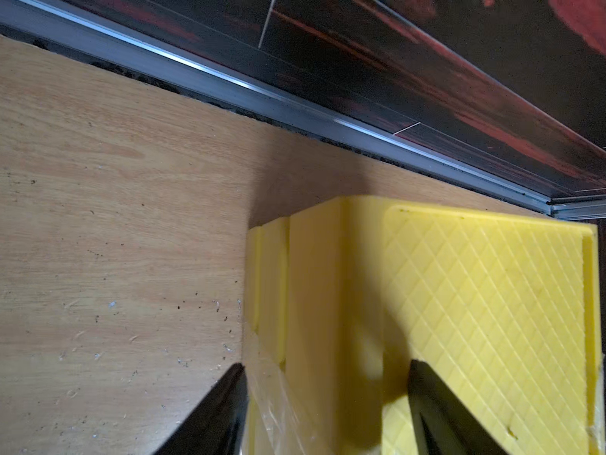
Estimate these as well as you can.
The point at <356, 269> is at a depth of 8.0 centimeters.
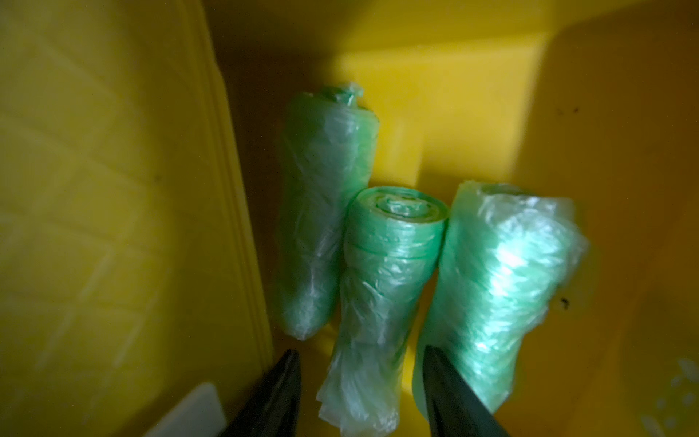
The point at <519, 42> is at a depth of 8.4 centimeters.
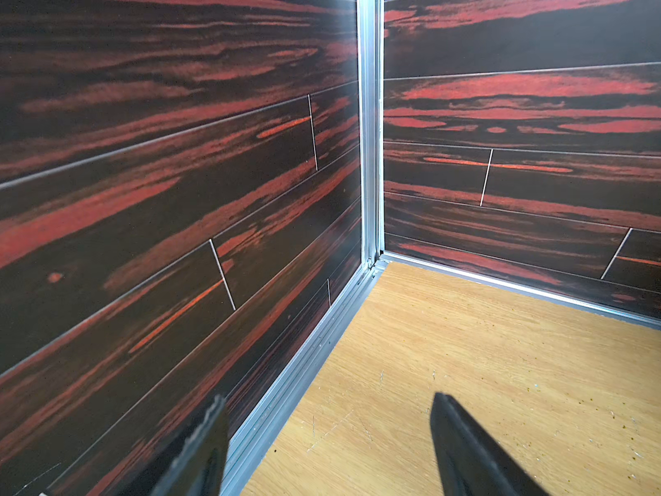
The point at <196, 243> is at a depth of 30.5 centimeters.
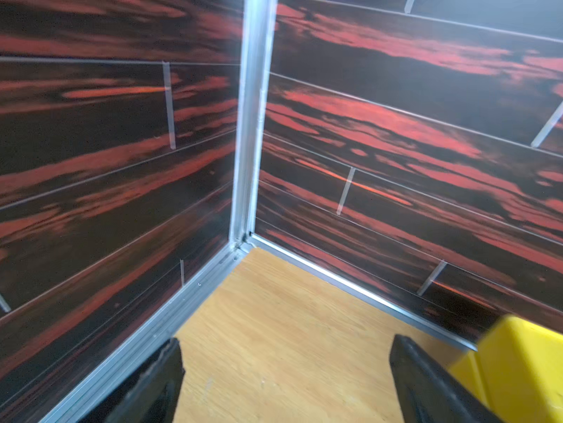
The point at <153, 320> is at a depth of 43.8 centimeters.
